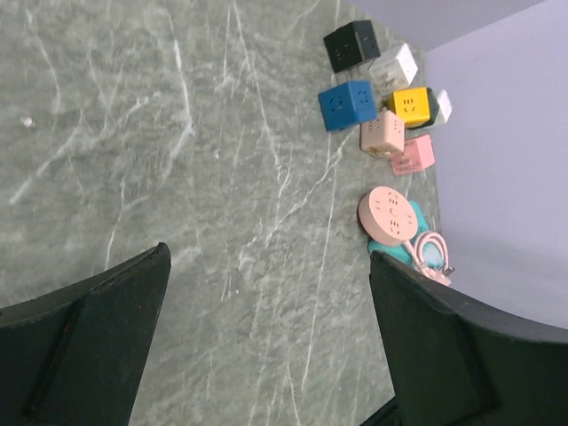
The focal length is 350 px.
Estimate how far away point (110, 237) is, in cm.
31.1
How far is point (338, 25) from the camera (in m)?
0.580
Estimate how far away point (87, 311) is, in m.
0.088
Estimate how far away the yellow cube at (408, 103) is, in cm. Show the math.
Actual size ≈ 6.7 cm
Edge pixels: (406, 88), (411, 126)
Apparent size = √((411 - 406)² + (126 - 88)²) = 38 px
Distance from the camera = focal length × actual size / apparent size = 350 × 6.7 / 38 = 61.7 cm
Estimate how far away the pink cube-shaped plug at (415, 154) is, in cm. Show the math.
Actual size ≈ 8.0 cm
Edge pixels: (390, 160), (433, 150)
Apparent size = √((433 - 390)² + (160 - 150)²) = 44 px
Distance from the camera = focal length × actual size / apparent size = 350 × 8.0 / 44 = 63.6 cm
